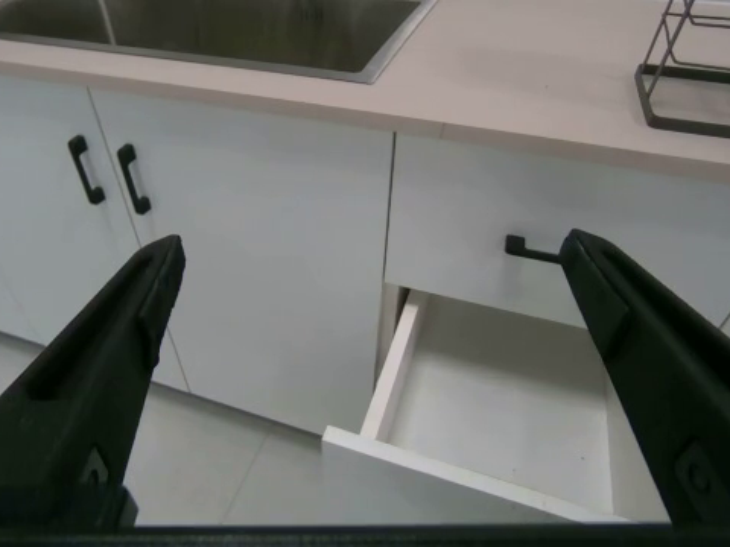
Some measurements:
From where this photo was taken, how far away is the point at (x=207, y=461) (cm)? About 97 cm
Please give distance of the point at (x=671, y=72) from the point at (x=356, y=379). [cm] About 57 cm
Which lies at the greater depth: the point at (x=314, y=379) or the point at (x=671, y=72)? The point at (x=314, y=379)
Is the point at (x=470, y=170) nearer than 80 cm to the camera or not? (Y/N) Y
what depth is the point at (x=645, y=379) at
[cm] About 10 cm
